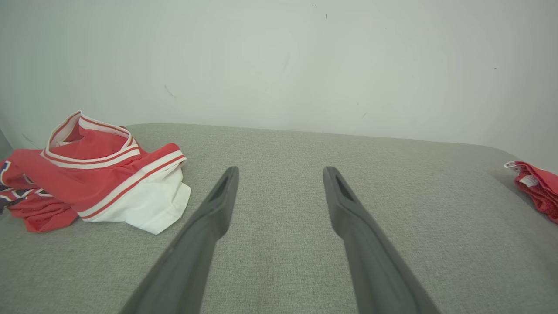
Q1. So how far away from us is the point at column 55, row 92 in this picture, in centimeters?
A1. 54.8cm.

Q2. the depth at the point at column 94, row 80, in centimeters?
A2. 54.3cm.

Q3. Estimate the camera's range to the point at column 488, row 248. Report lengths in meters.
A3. 0.256m.

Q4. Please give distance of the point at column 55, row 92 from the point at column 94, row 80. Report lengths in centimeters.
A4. 12.4cm.

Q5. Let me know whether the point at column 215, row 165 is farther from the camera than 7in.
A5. Yes.

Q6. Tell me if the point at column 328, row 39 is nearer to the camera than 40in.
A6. Yes.

